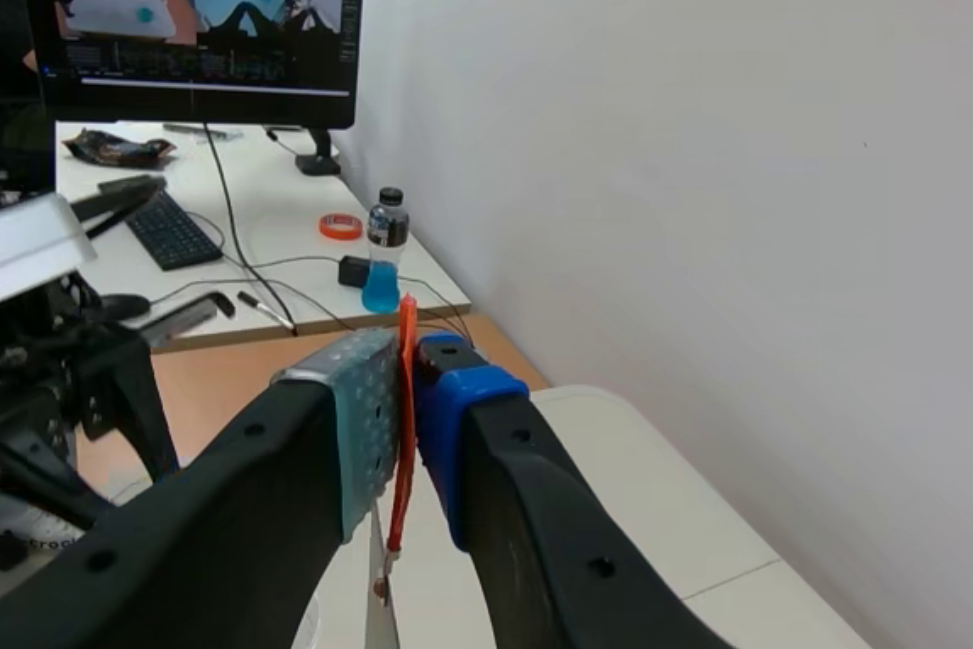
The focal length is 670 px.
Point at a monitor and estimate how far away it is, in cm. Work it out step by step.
Position in the image: (233, 33)
Endpoints: (33, 25), (358, 36)
Size in the image = sqrt((358 - 33)**2 + (36 - 25)**2) = 325 px
Actual size ~ 59.1 cm
Distance from the camera = focal length * actual size / size in the image = 670 * 59.1 / 325 = 121.8 cm
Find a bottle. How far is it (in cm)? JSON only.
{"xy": [387, 221], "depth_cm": 109.2}
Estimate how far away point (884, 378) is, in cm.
62.6
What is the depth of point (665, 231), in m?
0.841
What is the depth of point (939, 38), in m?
0.546
